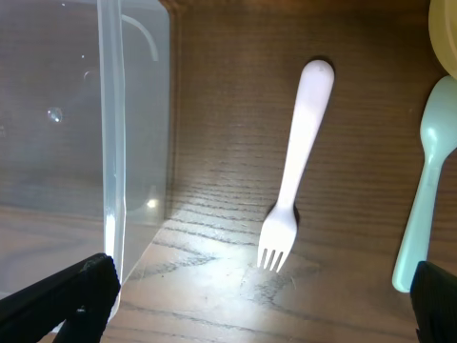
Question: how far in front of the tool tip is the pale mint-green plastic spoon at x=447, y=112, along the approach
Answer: 128 mm

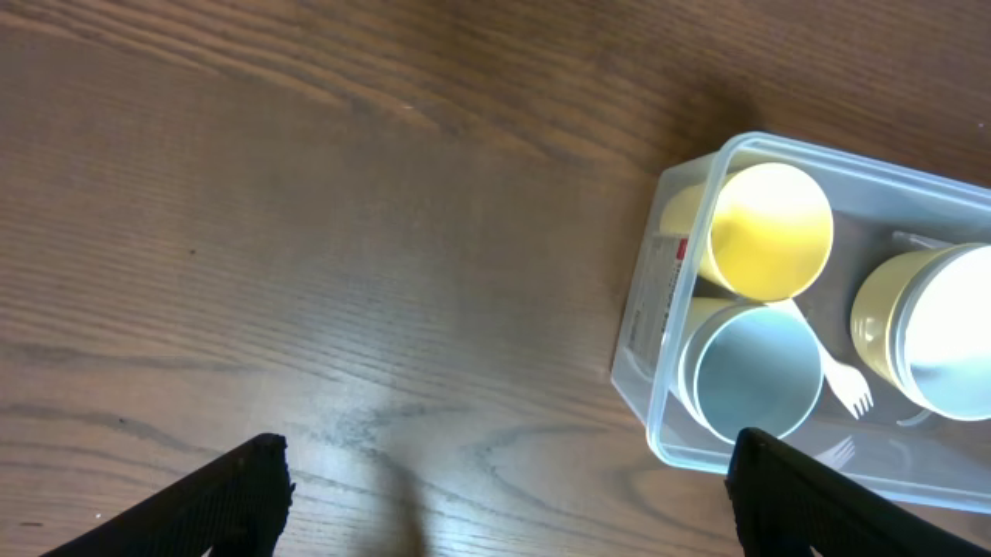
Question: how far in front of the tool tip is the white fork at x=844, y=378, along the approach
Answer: 251 mm

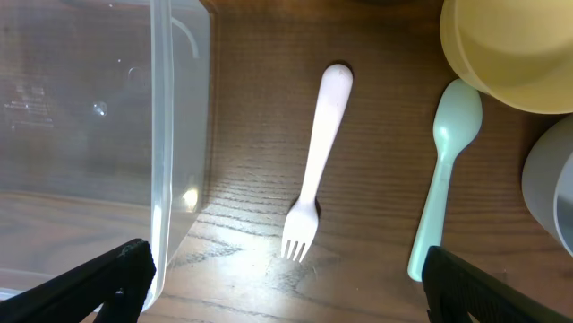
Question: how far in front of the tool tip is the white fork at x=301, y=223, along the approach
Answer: 114 mm

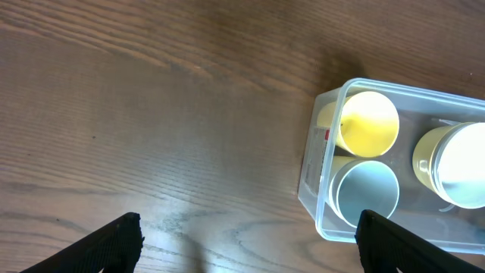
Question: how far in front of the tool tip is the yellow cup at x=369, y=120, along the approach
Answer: 226 mm

